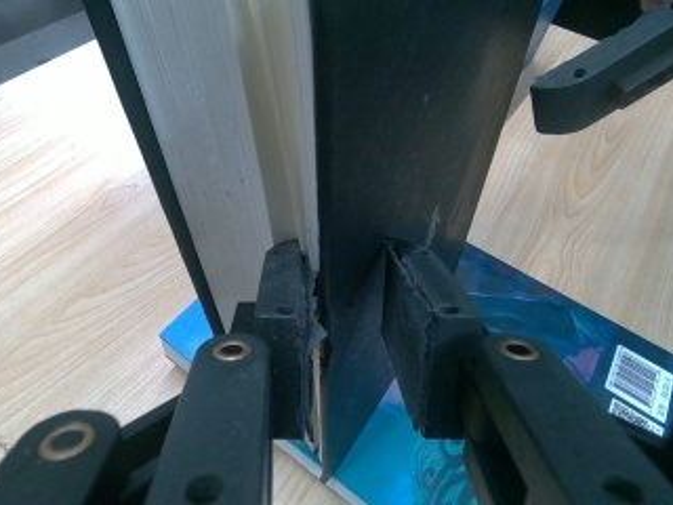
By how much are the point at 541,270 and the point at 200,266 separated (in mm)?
263

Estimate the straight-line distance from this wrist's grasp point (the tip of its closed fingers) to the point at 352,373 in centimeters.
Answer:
5.5

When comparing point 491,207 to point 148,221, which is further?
point 491,207

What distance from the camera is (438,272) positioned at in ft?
0.30

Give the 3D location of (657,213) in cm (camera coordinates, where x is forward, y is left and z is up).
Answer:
(38.6, -25.6, 3.1)

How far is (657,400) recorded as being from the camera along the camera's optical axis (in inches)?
9.81

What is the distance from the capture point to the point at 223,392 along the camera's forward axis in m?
0.06

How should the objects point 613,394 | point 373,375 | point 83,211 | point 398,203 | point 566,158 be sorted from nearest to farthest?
1. point 398,203
2. point 373,375
3. point 613,394
4. point 83,211
5. point 566,158

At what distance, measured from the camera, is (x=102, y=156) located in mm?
349

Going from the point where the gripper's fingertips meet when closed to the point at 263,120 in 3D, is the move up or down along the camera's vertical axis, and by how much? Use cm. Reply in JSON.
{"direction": "up", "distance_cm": 3.1}

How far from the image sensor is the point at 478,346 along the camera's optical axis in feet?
0.24

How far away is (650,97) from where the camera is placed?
486 millimetres

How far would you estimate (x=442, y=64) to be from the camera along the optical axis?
0.327 ft

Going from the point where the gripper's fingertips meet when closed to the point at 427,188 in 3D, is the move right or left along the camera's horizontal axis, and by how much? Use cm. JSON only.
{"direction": "right", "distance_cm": 2.7}

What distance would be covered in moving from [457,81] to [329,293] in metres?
0.07

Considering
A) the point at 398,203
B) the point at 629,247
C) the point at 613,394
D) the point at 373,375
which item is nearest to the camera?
the point at 398,203

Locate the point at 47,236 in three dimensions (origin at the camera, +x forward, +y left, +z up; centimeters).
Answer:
(30.0, 20.1, 1.1)

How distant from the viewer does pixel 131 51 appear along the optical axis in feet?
0.30

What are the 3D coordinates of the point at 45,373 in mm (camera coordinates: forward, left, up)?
(246, 166, -69)

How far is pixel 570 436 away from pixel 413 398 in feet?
0.10

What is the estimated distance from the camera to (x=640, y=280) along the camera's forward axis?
1.125 feet

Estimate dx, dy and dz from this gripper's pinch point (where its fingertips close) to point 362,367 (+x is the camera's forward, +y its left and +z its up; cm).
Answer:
(5.2, -0.9, -3.4)

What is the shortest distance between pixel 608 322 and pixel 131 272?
29.4 centimetres

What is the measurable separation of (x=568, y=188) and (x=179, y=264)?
12.43 inches

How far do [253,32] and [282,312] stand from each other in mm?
46

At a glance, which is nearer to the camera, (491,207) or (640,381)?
(640,381)

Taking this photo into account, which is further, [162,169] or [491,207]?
[491,207]
